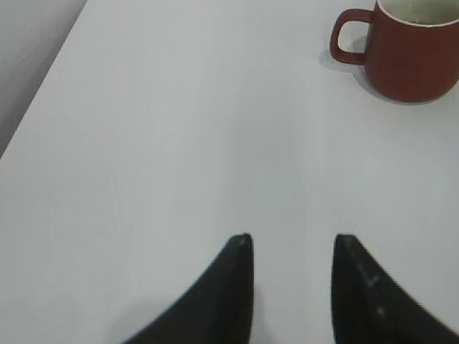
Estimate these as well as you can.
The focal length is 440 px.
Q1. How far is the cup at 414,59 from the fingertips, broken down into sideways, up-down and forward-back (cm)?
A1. Right 10.6 centimetres, up 1.5 centimetres, forward 26.8 centimetres.

